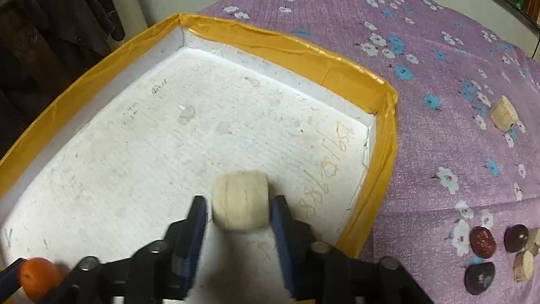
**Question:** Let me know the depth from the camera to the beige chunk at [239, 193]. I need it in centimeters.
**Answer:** approximately 11.2 cm

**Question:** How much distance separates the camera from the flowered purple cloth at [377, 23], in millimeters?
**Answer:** approximately 255 mm

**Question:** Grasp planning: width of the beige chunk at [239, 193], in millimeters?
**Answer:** approximately 28 mm

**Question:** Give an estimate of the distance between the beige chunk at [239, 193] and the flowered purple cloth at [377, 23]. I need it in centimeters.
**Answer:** approximately 30.7 cm

